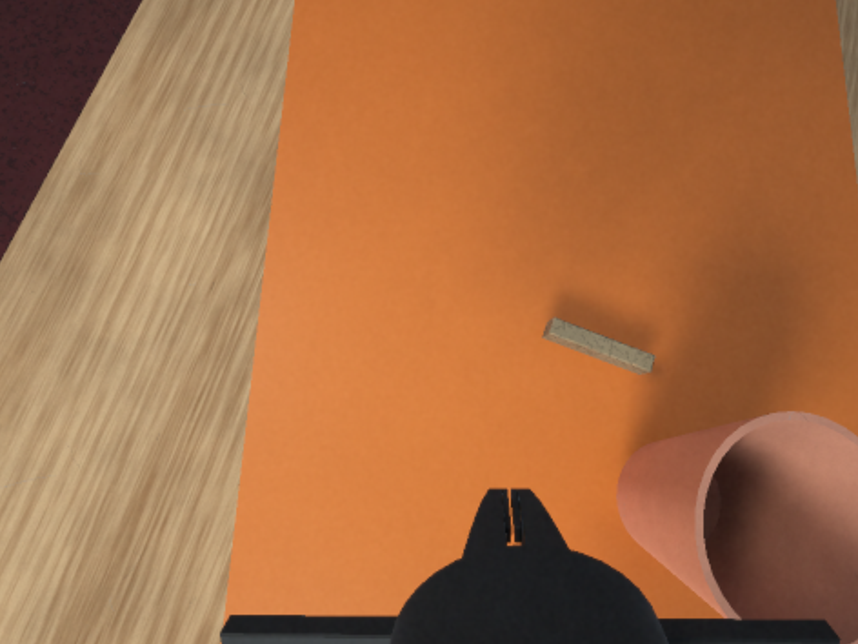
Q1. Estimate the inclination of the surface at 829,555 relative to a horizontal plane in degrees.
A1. ~82 degrees

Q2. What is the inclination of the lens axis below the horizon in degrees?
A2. ~78 degrees

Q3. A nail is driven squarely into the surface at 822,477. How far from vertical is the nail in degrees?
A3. ~82 degrees

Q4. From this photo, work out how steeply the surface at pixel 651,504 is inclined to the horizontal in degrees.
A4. ~82 degrees

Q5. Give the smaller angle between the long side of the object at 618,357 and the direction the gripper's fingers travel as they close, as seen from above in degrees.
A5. ~19 degrees

